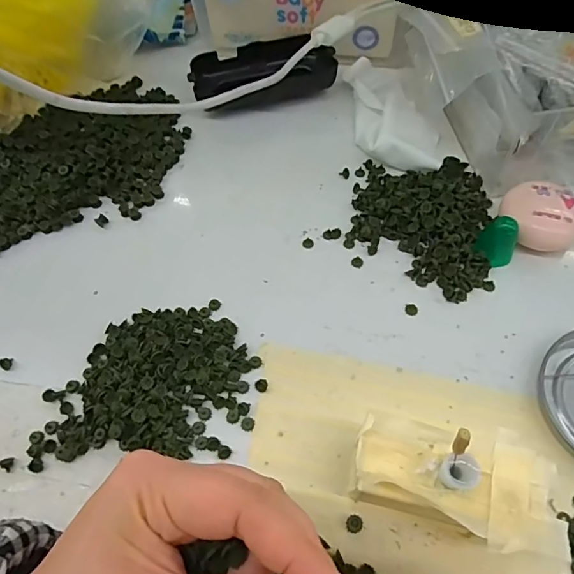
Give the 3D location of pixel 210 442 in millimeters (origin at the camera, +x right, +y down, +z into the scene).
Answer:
(-40, 80, 241)

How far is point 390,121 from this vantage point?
331 millimetres

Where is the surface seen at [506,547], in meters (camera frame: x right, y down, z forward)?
(0.086, 0.103, 0.184)

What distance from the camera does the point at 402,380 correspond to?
0.257m

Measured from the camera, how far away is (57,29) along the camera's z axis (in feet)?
1.002

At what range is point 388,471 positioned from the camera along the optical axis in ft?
0.668

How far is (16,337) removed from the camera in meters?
0.279

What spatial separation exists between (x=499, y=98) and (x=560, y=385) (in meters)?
0.179

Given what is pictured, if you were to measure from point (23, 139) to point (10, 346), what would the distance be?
16.4cm

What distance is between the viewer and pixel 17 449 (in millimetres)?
243

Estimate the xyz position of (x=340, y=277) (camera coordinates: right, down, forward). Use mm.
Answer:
(33, -6, 291)

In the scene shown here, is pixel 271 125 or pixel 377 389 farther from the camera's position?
pixel 271 125

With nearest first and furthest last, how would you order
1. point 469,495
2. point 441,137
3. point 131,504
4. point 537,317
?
point 131,504 → point 469,495 → point 537,317 → point 441,137

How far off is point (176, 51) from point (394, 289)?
29.8 centimetres

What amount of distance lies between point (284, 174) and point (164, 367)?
0.163 meters

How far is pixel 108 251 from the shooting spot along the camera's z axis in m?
0.308

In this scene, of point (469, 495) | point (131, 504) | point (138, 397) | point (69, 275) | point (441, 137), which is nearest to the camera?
point (131, 504)

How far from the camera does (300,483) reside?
23.3 cm

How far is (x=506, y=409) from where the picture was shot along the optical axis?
245 mm

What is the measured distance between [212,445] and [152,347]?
0.207 feet

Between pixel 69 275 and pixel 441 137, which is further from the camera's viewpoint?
pixel 441 137

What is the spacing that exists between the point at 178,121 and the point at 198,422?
235 mm

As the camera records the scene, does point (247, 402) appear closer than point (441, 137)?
Yes
